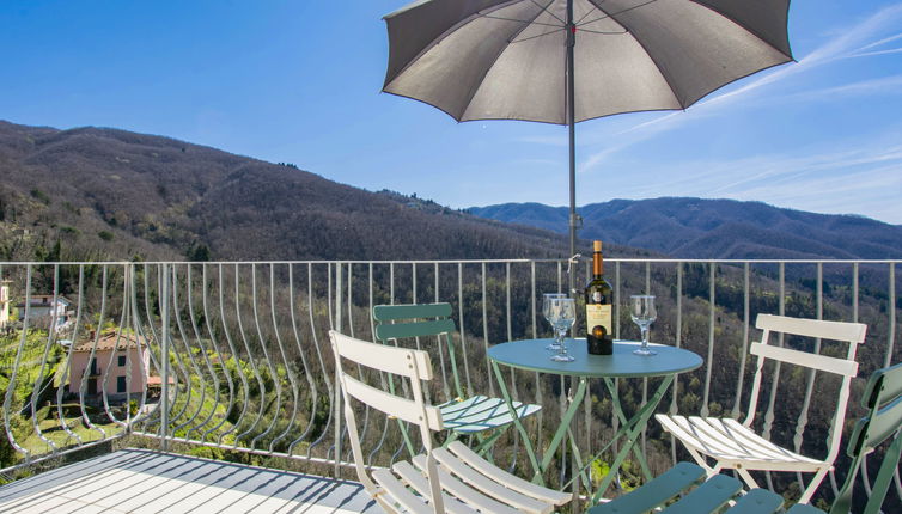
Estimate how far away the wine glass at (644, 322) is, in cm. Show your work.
Endpoints: (642, 294), (645, 355)
Real span ≈ 26.5 cm
Span in the image = √((645 − 642)² + (355 − 294)²) = 61 px
Focal length ≈ 480 px
Depth = focal length × real span / span in the image = 480 × 26.5 / 61 = 208.5 cm
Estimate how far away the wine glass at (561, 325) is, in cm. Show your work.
Endpoints: (563, 297), (563, 362)
Real span ≈ 27.5 cm
Span in the image = 362 − 297 = 65 px
Depth = focal length × real span / span in the image = 480 × 27.5 / 65 = 203.1 cm
